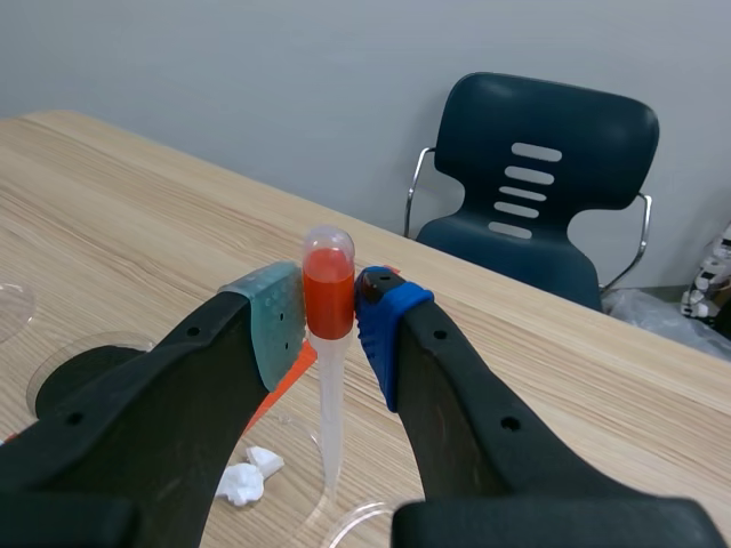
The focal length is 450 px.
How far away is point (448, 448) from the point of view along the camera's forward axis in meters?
0.073

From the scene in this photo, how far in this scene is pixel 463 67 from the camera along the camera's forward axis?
101.5 centimetres

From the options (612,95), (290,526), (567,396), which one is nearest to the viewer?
(290,526)

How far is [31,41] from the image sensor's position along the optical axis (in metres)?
0.883

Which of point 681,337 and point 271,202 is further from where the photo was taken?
point 681,337

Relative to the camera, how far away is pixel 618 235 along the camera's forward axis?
52.93 inches

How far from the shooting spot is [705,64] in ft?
3.536

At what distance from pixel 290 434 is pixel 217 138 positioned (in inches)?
37.12

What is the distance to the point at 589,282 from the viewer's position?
3.371 ft

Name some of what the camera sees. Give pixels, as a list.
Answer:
- clear plastic dropper (331, 401)

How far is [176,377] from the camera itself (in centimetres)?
7.3

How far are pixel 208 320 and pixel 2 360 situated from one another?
35.2 centimetres

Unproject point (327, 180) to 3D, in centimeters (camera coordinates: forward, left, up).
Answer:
(117.6, 11.9, 23.9)

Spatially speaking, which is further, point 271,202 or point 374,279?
point 271,202

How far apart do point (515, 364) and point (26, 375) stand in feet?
1.262

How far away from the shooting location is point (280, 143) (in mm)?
1103

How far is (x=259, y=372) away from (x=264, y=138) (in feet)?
3.529

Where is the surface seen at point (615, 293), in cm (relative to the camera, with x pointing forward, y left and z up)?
(156.0, -85.2, -7.7)
